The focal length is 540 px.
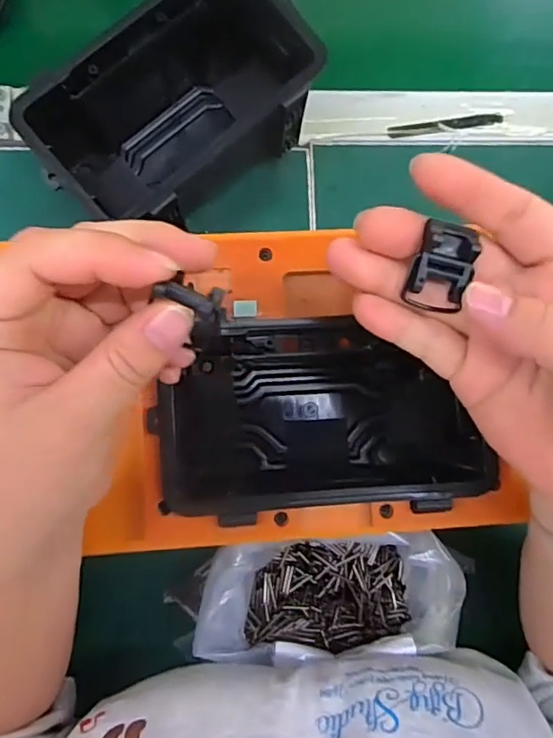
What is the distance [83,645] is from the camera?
1.226ft

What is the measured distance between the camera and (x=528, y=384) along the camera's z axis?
0.673 ft

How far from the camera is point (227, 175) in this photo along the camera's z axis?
386mm

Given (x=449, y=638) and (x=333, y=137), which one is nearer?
(x=449, y=638)

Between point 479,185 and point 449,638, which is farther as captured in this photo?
point 449,638

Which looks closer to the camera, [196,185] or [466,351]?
[466,351]

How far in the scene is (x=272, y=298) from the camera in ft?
0.95

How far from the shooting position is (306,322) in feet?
0.96

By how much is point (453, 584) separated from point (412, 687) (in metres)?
0.07

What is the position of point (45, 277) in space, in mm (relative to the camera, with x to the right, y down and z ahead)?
(-69, -27, 161)

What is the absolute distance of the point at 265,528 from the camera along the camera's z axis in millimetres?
283

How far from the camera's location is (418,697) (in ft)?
0.92

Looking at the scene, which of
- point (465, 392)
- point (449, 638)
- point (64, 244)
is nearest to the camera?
point (64, 244)

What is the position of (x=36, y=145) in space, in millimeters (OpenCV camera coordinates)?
(-139, -129, 311)

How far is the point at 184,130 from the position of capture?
1.296ft

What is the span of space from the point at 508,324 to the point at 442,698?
0.21m

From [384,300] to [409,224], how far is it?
29mm

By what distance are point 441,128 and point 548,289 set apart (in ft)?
0.86

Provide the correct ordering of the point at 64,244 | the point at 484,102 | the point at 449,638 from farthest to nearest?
the point at 484,102, the point at 449,638, the point at 64,244

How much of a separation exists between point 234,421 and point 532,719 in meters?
0.23

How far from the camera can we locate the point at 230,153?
373 mm

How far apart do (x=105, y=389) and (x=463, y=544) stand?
32.2 centimetres

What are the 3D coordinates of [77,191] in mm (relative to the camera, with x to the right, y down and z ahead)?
(-114, -101, 309)
